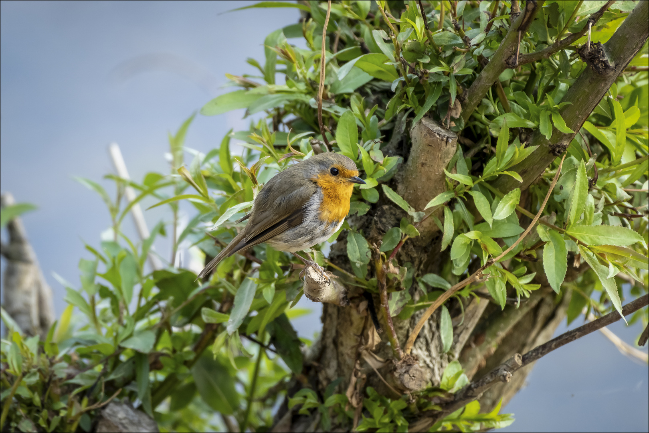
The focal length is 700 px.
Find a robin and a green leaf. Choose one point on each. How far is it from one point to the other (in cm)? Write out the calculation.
Robin: pixel (297, 207), depth ≈ 48.9 cm
Green leaf: pixel (603, 277), depth ≈ 44.3 cm
Gap across the image ≈ 20.0 cm
Depth gap = 48.9 - 44.3 = 4.6 cm
Straight-line distance = √(gap across the image² + depth gap²) = √(20.0² + 4.6²) = 20.5 cm
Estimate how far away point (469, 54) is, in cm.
45.6
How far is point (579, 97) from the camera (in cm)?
43.9
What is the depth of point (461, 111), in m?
0.464
